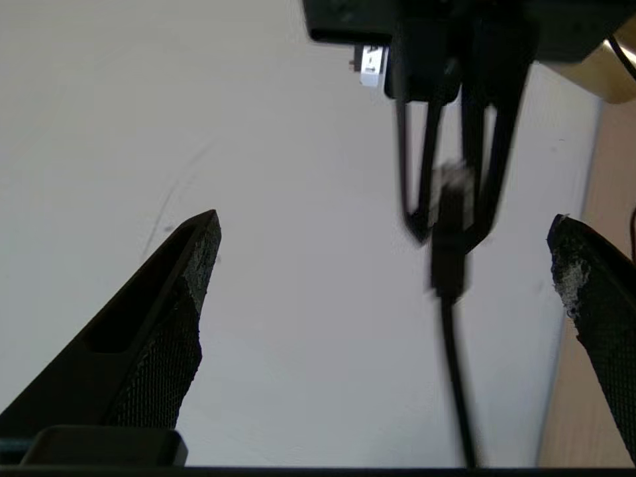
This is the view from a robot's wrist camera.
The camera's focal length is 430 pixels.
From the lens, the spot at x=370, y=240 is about 389 mm away.
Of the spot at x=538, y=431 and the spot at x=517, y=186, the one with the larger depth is the spot at x=517, y=186.
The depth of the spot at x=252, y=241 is 372 mm.
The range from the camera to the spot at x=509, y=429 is 364 mm.
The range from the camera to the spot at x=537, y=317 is 396 mm.
